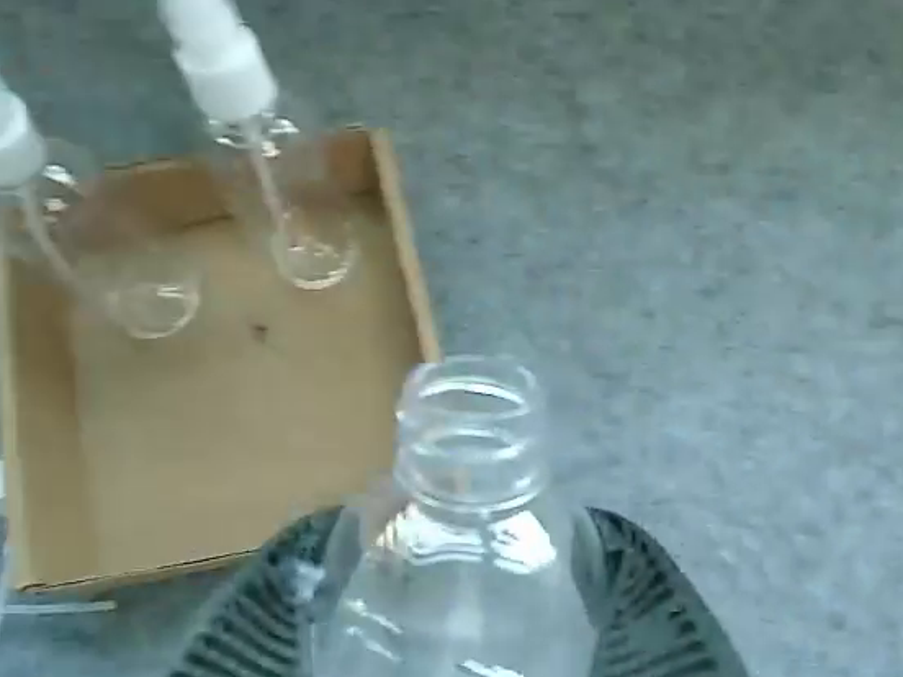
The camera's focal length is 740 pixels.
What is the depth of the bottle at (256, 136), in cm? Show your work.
Real span: about 3.6 cm
Opposite edges: (210, 154), (313, 116)
Span in the image = sqrt((313 - 210)^2 + (154 - 116)^2) = 110 px
Distance = focal length * real span / span in the image = 740 * 3.6 / 110 = 24.2 cm
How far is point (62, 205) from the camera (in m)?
0.231
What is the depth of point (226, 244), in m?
0.323
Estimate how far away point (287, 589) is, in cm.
9.9
